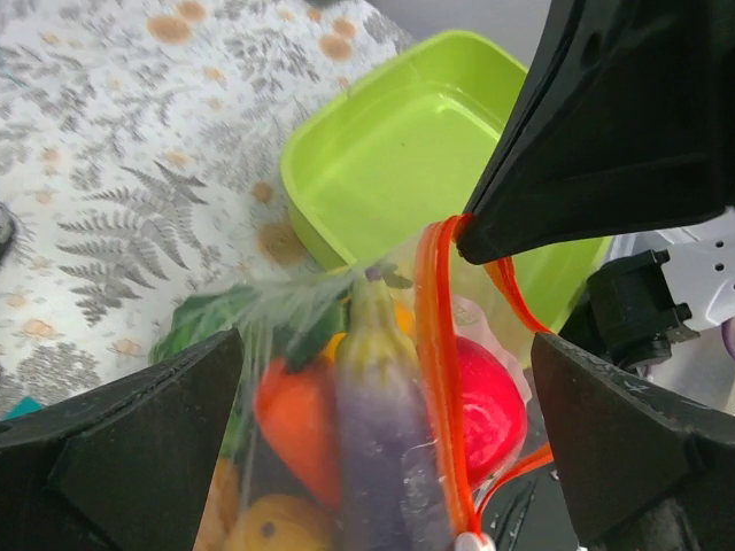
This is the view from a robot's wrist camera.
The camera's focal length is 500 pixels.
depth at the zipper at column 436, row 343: 169 millimetres
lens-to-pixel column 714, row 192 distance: 134 millimetres
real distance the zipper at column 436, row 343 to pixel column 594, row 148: 79 millimetres
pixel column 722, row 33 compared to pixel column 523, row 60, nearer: Pixel column 722, row 33
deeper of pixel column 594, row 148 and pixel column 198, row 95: Pixel column 198, row 95
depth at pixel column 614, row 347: 394 millimetres
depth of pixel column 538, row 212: 156 millimetres
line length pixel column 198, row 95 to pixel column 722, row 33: 478 millimetres
